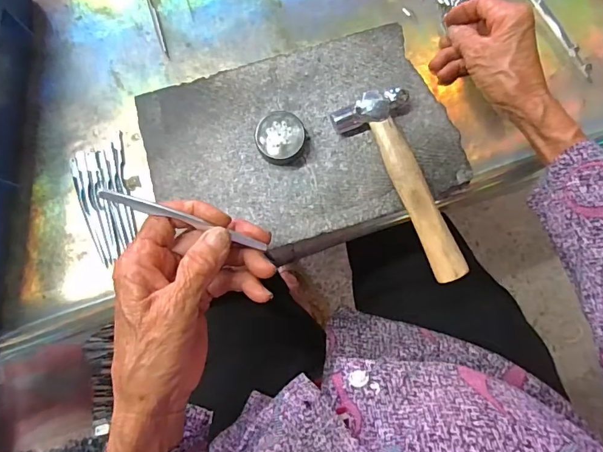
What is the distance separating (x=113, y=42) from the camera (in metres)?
0.410

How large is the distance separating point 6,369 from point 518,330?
0.679 m

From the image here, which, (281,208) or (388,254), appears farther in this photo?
(388,254)

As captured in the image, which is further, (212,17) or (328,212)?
(212,17)

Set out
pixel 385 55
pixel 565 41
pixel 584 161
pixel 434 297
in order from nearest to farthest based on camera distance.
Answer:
pixel 584 161, pixel 385 55, pixel 565 41, pixel 434 297

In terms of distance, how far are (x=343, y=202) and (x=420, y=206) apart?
5.8 centimetres

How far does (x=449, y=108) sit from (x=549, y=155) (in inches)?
4.21

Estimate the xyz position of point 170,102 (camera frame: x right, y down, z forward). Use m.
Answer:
(-0.107, -0.101, 0.342)

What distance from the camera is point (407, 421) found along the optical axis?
281 millimetres

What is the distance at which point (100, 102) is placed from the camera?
1.329 feet

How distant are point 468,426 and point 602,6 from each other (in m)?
0.431

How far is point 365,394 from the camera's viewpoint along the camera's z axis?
0.998 ft

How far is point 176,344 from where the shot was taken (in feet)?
0.748

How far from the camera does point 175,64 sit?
40.7 cm

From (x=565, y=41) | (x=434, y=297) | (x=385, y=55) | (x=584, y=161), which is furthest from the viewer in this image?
(x=434, y=297)

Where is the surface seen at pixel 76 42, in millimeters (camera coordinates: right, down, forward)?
(-224, -183, 410)

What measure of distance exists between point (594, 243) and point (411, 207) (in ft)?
0.432

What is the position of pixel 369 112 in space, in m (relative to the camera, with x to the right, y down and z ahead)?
(0.052, -0.088, 0.325)

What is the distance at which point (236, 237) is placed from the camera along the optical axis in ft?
0.886

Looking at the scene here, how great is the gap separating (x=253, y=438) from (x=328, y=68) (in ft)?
0.967

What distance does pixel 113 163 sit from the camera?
0.400 meters

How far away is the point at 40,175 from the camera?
15.63 inches

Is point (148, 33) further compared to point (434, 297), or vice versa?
point (434, 297)
